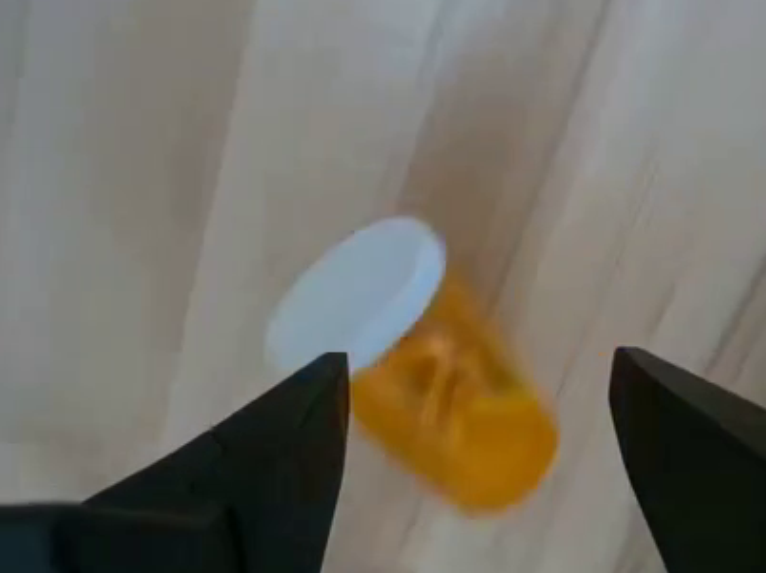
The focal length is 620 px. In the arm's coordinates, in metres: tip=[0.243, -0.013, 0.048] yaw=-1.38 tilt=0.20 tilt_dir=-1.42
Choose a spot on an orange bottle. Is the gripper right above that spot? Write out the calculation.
Orange bottle: at (443, 393)
Spot straight below the gripper: (436, 296)
Offset right in the picture ≈ -0.002 m
Offset up in the picture ≈ -0.019 m
Picture right, in the arm's axes = (cos(yaw), sin(yaw)) = (cos(-1.38), sin(-1.38)) = (0.190, -0.982)
Picture up, in the arm's axes = (-sin(yaw), cos(yaw)) = (0.982, 0.190)
Move = offset right × picture right + offset up × picture up = -0.002 × (0.190, -0.982) + (-0.019) × (0.982, 0.190) = (-0.019, -0.002) m
Goal = tip + move = (0.243, -0.013) + (-0.019, -0.002) = (0.224, -0.015) m
Length of the move = √((-0.019)² + (-0.002)²) = 0.019 m
Lined up (within 0.02 m)? 0.019 < 0.02, so yes
